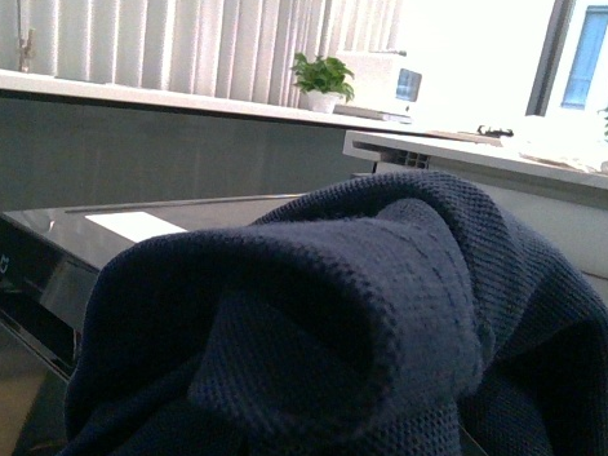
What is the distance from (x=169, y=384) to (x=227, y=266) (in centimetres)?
3.6

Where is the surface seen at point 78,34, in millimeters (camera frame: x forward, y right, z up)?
(1690, -749, 642)

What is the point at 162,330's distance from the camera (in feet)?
0.303

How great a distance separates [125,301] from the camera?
0.291 ft

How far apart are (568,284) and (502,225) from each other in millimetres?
20

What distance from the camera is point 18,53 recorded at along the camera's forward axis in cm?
154.7

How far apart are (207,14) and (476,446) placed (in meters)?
2.275

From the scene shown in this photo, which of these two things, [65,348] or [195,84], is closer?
[65,348]

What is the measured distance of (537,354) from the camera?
9.8 cm

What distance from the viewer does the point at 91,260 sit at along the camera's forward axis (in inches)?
15.20

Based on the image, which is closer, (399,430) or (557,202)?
(399,430)

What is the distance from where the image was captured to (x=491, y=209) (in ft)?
0.255

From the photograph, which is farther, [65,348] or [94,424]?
[65,348]

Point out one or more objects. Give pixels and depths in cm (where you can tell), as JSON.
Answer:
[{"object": "clothes", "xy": [362, 359]}, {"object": "black appliance", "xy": [40, 282]}, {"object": "tap", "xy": [25, 48], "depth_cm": 152.6}]

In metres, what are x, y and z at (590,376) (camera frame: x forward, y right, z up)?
(0.094, 0.052, -0.027)

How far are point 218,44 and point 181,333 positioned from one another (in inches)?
90.01

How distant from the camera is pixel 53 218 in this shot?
474mm

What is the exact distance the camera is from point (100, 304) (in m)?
0.090
